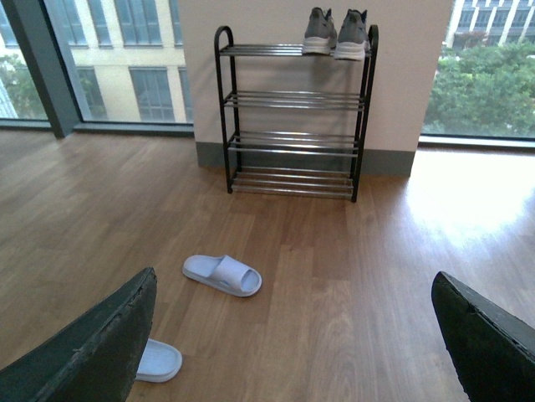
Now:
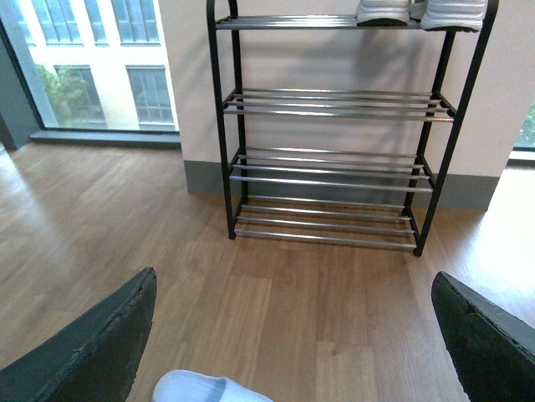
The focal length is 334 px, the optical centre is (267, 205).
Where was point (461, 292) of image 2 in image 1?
on the gripper
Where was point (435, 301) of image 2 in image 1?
on the gripper
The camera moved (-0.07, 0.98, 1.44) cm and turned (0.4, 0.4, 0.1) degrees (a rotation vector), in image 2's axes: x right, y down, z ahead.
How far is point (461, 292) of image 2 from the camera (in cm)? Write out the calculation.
Match in image 1: it moves with the camera, so can't triangulate
Depth by eye ≈ 8.6 cm
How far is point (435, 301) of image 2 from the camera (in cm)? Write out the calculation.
Match in image 1: it moves with the camera, so can't triangulate
Depth by eye ≈ 9.8 cm
